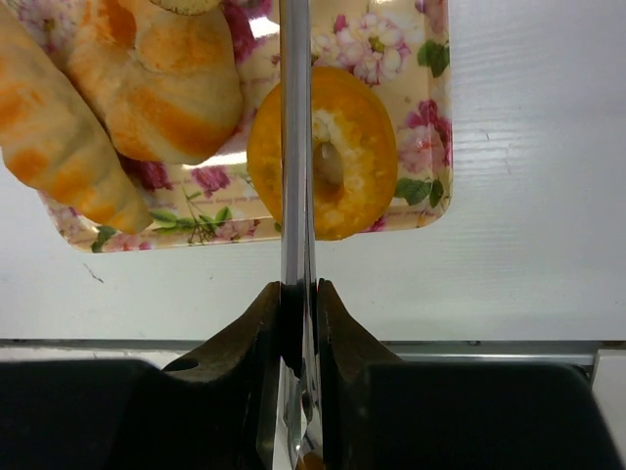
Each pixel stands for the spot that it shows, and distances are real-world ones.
The spot at pixel x=228, y=317 and the spot at pixel x=3, y=98 sit about 8.4 inches from each other.
The spot at pixel x=546, y=183 and the spot at pixel x=172, y=211 sit about 9.9 inches from each other.
The spot at pixel x=165, y=112 and the spot at pixel x=321, y=73 sit about 3.2 inches from each other.
Of the spot at pixel x=165, y=112 and the spot at pixel x=172, y=211, the camera is closer to the spot at pixel x=165, y=112.
When the spot at pixel x=546, y=183 and the spot at pixel x=228, y=317 are compared by distance to the camera, the closer is the spot at pixel x=546, y=183.
Looking through the camera, the spot at pixel x=3, y=98 is about 7.7 inches away.
Comparing the spot at pixel x=496, y=277 and the spot at pixel x=321, y=73, the more distant object is the spot at pixel x=496, y=277.
